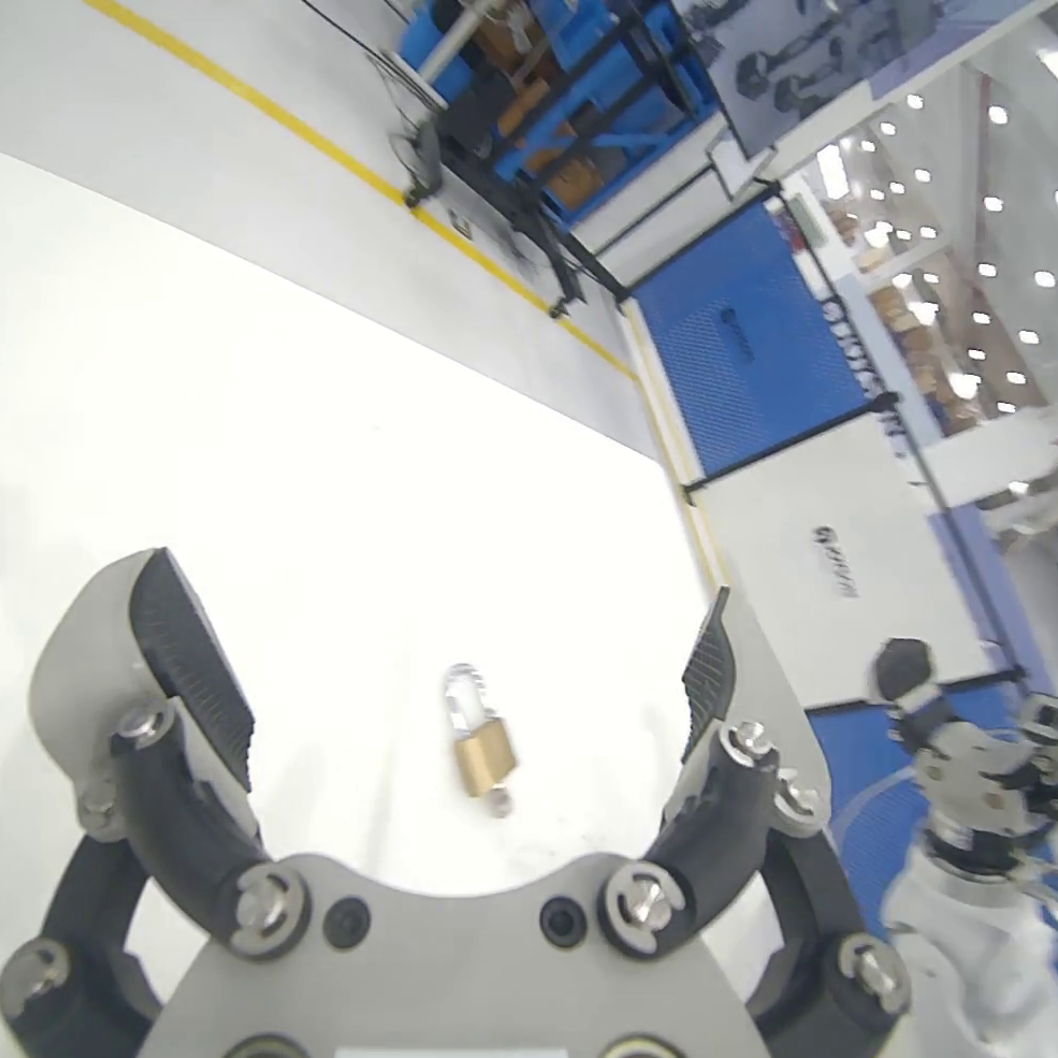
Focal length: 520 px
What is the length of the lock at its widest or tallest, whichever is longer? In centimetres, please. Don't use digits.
ten centimetres
